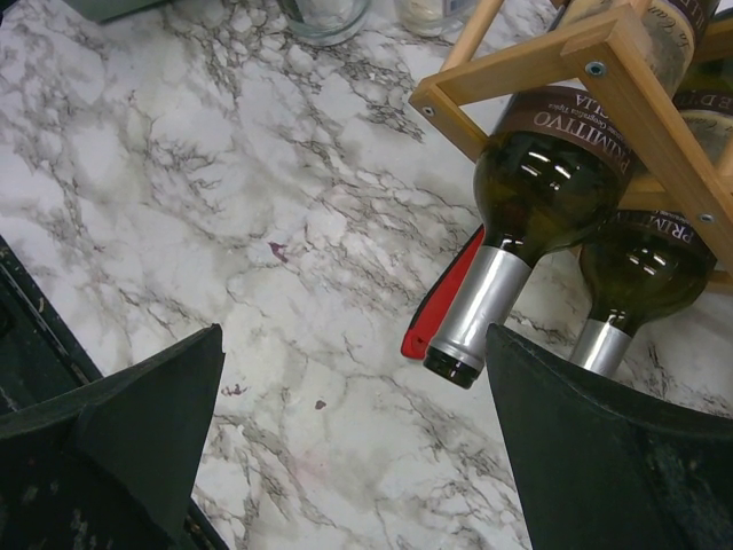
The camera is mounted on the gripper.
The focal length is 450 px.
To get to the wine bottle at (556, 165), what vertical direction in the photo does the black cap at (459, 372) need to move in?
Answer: Up.
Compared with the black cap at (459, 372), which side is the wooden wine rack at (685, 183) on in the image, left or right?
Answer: Right.
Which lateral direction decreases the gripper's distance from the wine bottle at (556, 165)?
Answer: Right.
